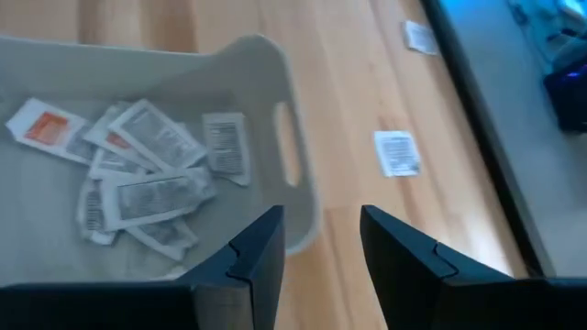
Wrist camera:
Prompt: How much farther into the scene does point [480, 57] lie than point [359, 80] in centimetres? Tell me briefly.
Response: In this image, point [480, 57] is behind point [359, 80] by roughly 178.3 centimetres.

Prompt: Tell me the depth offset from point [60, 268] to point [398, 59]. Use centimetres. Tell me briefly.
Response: From the camera, point [398, 59] is more distant than point [60, 268] by 19.1 centimetres.

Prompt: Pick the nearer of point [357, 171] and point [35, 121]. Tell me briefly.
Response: For point [357, 171] versus point [35, 121], closer to the camera is point [35, 121].

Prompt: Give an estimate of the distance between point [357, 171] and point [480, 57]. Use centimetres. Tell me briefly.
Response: In the real scene, point [357, 171] and point [480, 57] are separated by 234.5 centimetres, point to point.

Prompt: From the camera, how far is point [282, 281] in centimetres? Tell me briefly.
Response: The range from the camera to point [282, 281] is 22.6 centimetres.

